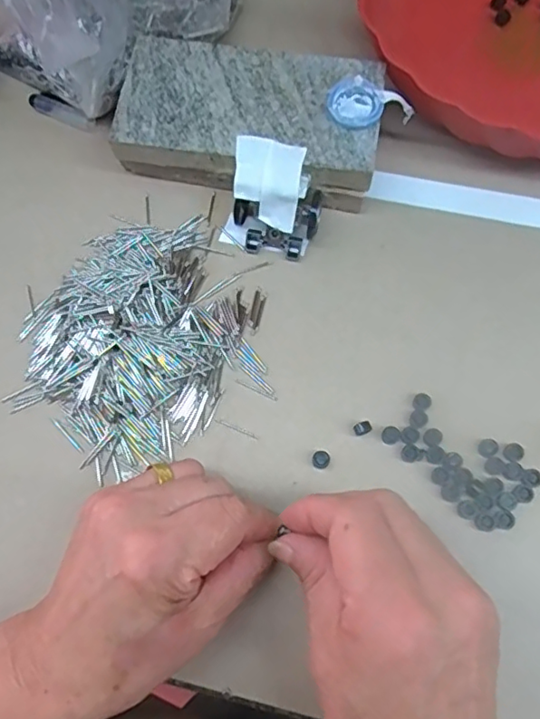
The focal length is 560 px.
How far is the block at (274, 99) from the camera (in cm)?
33.6
